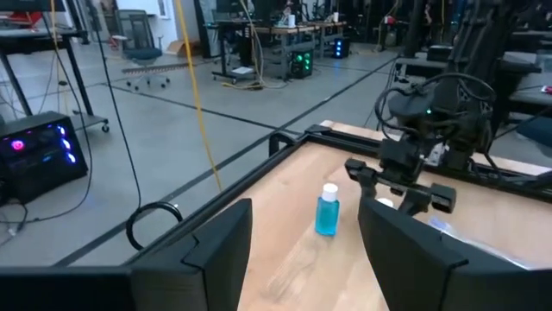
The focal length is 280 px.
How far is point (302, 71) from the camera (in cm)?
510.4
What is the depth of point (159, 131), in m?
3.040
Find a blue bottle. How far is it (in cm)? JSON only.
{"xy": [329, 203], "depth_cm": 43.5}
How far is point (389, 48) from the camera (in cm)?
648.1
